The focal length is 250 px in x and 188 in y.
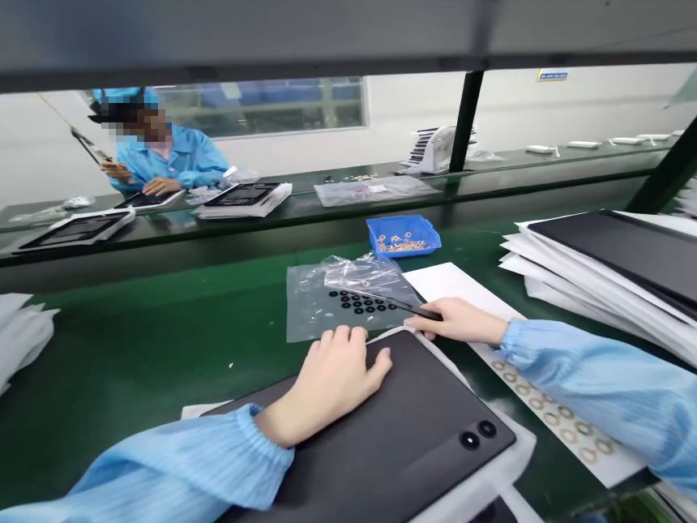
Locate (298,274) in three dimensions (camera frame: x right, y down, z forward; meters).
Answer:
(-0.088, 0.032, 0.460)

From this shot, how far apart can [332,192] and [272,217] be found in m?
0.26

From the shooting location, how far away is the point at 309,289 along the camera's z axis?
1.372 ft

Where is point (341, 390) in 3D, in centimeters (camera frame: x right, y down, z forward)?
(-0.6, 14.8, 21.7)

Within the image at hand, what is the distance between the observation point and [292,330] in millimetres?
344

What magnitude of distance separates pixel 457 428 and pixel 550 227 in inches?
14.77

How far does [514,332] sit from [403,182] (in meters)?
0.87

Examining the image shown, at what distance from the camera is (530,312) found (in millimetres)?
332

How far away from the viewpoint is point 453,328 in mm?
263

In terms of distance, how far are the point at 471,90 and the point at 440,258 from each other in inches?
34.47

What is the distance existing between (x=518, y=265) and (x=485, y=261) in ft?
0.20

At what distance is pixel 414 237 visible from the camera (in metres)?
0.55

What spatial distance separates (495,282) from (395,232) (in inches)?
9.94

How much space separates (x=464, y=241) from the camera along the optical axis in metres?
0.51

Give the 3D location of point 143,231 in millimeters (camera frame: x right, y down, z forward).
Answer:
(-720, -142, 936)

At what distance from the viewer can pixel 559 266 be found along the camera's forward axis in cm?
33.4

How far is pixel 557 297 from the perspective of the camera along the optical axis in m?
0.33

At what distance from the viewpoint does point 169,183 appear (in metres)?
1.11
